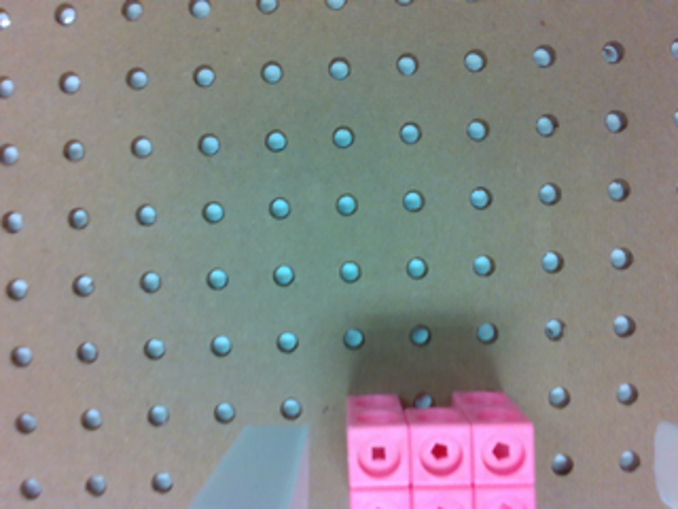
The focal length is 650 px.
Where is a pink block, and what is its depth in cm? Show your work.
Location: (441, 459)
Endpoints: (436, 407), (442, 483)
Size in pixels = sqrt((442 - 436)**2 + (483 - 407)**2) = 76 px
True size ~ 2.6 cm
Distance = focal length * true size / size in pixels = 650 * 2.6 / 76 = 22.2 cm
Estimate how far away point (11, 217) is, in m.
0.247
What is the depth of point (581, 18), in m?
0.241
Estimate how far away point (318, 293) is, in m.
0.246
